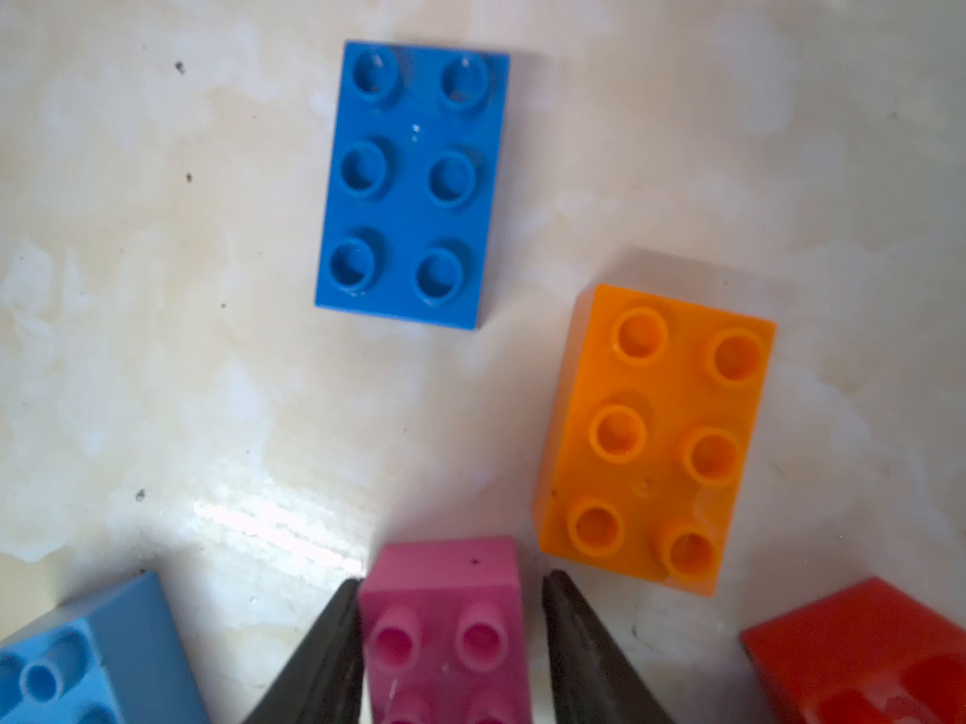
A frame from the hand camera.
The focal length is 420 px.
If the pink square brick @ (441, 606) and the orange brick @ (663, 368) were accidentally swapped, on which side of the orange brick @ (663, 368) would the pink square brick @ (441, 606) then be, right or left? right
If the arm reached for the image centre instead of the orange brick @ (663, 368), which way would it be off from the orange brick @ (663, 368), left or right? left
